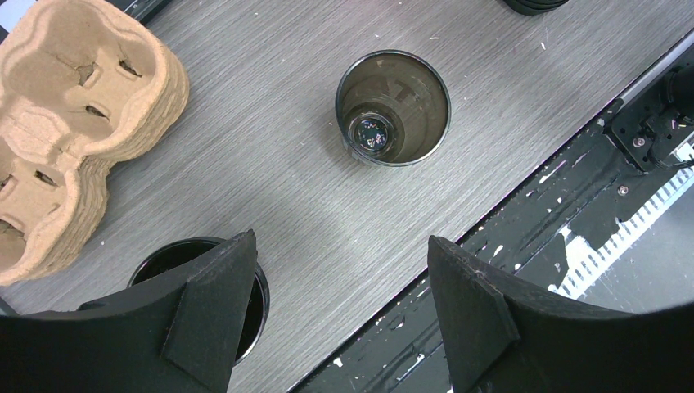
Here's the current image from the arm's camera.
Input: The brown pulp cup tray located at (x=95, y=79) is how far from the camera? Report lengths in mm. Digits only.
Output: 284
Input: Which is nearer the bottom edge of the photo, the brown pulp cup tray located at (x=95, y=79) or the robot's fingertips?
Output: the robot's fingertips
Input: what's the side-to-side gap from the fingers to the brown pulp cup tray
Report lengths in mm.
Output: left: 202
